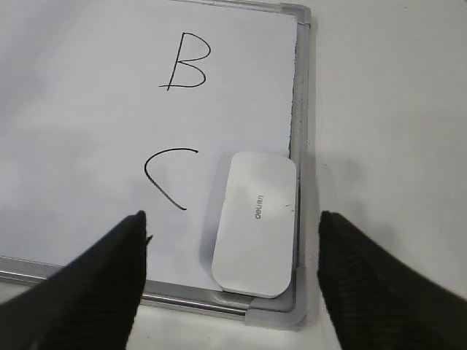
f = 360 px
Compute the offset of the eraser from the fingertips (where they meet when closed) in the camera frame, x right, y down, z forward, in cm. (1.8, 2.3, 16.8)
